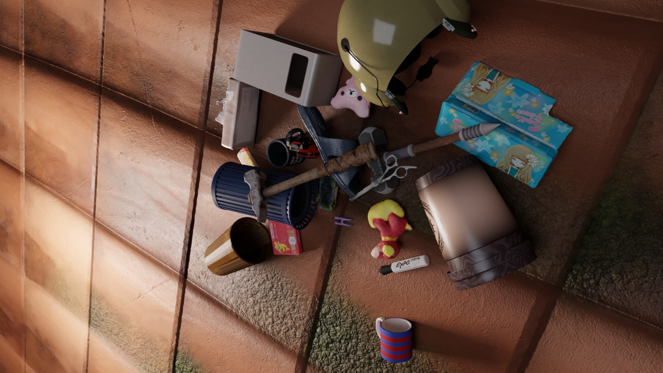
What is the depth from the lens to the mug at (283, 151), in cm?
118.0
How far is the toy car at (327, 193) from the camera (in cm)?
116.8
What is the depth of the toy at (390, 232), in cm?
108.8
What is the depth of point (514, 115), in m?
0.86
